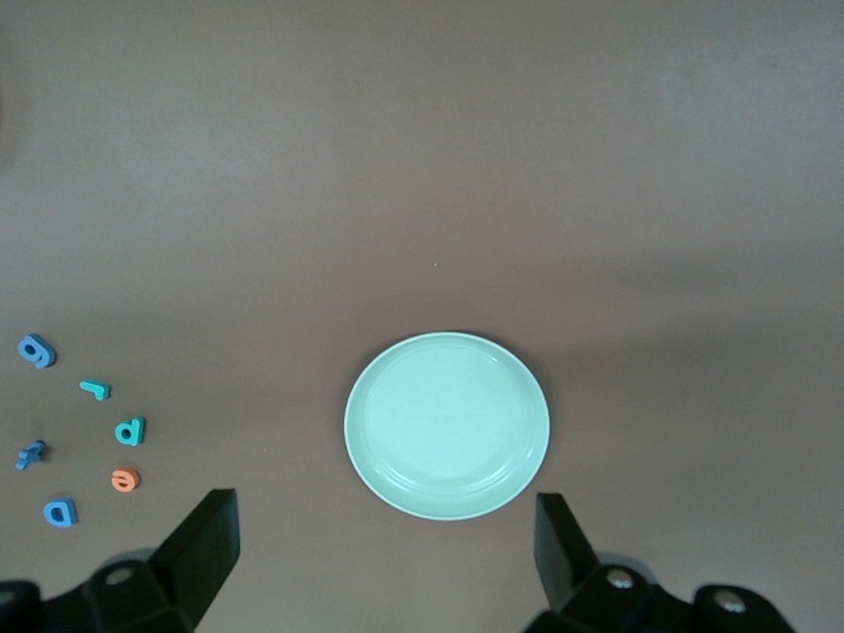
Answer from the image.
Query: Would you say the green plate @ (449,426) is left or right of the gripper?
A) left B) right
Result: B) right
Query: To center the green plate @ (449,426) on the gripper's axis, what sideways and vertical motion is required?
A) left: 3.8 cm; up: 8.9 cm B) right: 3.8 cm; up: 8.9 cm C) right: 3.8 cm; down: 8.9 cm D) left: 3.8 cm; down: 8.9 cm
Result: C) right: 3.8 cm; down: 8.9 cm
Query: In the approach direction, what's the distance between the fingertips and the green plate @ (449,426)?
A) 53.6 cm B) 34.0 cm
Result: B) 34.0 cm
